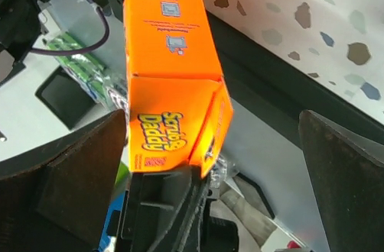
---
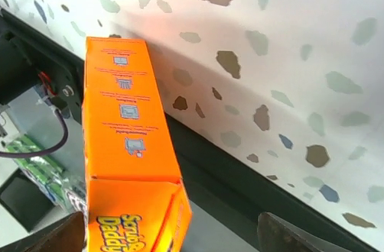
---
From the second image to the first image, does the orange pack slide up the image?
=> Yes.
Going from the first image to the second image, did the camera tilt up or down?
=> Up.
